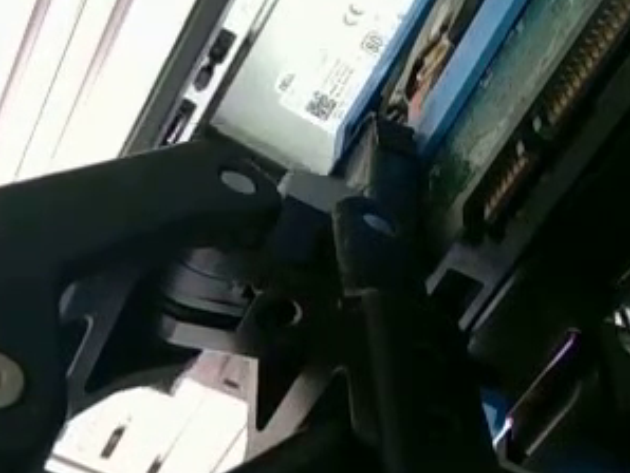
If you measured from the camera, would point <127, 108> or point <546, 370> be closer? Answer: Point <546, 370>.
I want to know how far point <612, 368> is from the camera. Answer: 11.1 centimetres.
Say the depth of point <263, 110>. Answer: 35.0 centimetres.
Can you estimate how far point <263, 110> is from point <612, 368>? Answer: 25.6 centimetres.
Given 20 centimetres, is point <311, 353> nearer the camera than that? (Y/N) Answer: Y.
